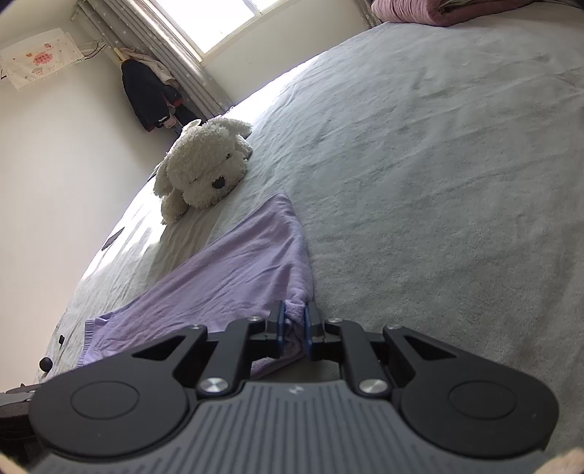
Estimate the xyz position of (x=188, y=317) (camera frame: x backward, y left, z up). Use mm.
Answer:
(-225, 94, -67)

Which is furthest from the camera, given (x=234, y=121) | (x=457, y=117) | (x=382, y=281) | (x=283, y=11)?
(x=283, y=11)

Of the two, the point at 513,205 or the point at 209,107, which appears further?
the point at 209,107

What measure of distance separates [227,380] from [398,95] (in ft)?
1.18

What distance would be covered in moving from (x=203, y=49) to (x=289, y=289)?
2720 mm

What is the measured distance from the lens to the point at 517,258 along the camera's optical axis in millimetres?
103

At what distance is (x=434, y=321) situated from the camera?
0.376ft

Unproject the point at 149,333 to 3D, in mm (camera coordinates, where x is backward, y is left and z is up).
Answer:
(-251, 155, -98)

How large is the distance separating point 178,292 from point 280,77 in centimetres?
115.9

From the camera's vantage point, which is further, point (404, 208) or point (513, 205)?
point (404, 208)

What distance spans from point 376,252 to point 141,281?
37.2 centimetres

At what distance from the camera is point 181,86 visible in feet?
6.58

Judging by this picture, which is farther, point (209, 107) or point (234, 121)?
point (209, 107)

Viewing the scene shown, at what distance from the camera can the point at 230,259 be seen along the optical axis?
0.24 m

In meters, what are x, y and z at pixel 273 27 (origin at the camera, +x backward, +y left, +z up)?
(-1.722, 0.166, 1.768)

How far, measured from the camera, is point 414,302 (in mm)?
129

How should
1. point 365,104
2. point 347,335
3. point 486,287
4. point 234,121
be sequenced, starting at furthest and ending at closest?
point 234,121 → point 365,104 → point 486,287 → point 347,335

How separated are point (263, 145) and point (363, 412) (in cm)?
48.3

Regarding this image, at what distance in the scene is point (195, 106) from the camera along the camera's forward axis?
7.126 feet

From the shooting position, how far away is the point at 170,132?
7.550ft

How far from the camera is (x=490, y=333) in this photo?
0.09m

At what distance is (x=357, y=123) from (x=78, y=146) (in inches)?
84.35

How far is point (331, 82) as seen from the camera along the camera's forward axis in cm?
53.3
